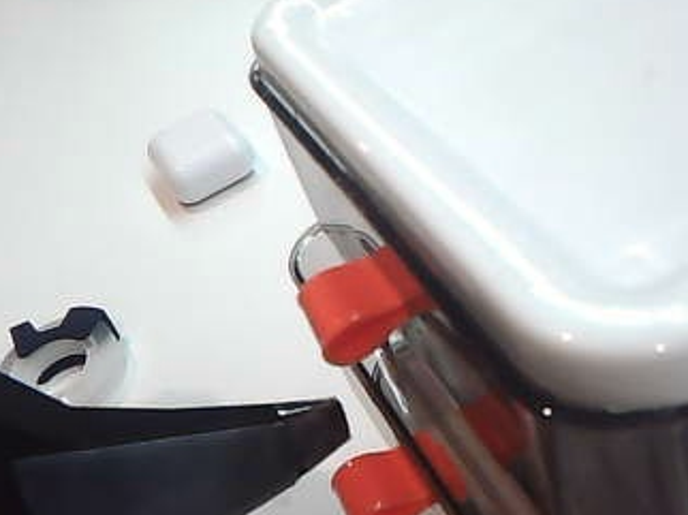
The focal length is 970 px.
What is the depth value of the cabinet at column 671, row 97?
136 mm
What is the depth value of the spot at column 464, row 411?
166 mm
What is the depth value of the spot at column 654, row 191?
123 mm
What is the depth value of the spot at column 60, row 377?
381 mm
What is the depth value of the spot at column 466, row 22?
170 mm
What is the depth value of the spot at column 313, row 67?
174 mm
